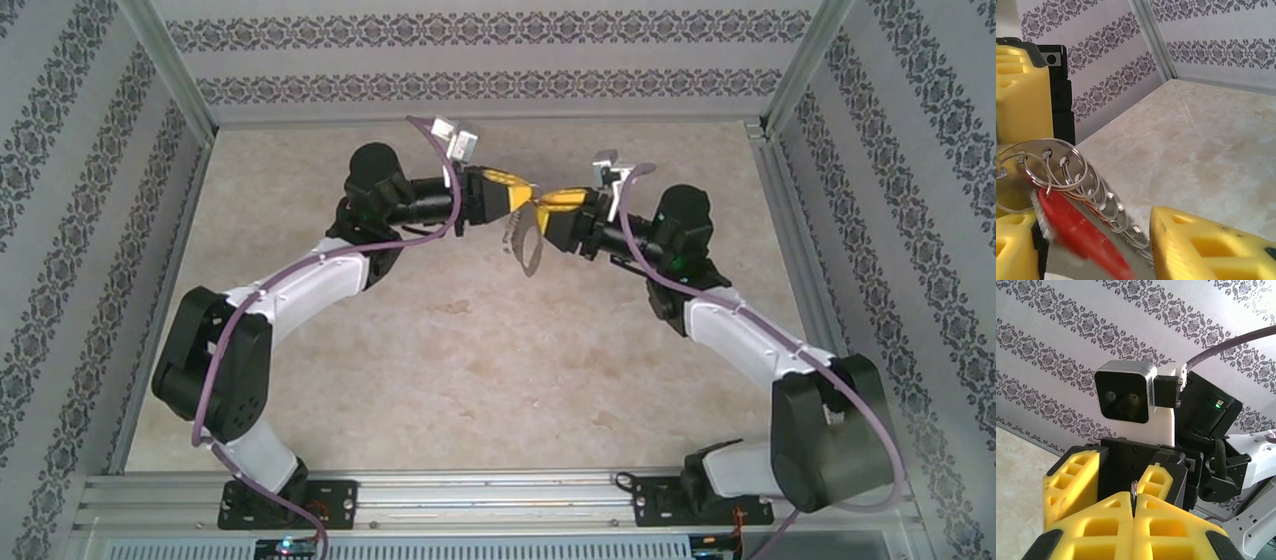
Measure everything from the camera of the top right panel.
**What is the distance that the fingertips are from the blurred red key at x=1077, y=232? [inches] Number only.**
0.4

